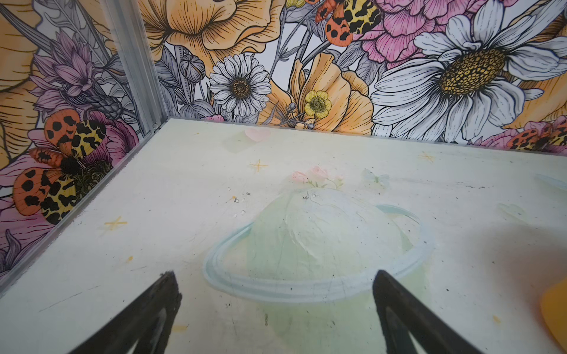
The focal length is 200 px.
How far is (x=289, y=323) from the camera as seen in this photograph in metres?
0.173

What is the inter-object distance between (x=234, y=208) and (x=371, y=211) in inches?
7.34

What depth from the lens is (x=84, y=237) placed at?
21.8 centimetres

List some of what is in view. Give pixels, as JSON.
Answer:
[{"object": "bin", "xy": [556, 316]}]

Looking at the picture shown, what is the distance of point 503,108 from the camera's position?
1.367ft

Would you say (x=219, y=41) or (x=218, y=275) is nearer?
(x=218, y=275)

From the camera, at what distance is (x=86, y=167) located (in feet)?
1.033

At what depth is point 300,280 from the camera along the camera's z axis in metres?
0.200

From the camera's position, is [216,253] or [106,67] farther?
[106,67]

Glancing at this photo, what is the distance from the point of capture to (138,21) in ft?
1.168

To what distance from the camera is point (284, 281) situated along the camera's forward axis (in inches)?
7.80

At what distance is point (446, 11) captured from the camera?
33.0 cm

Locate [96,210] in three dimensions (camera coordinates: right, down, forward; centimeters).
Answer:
(-22.2, 4.5, 24.5)

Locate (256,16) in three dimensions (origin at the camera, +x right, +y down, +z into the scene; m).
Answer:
(-0.036, -0.255, 0.349)

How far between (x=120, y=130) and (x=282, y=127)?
0.324 meters

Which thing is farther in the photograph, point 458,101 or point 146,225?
point 458,101

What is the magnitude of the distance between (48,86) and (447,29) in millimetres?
607

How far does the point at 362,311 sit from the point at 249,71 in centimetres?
40.3
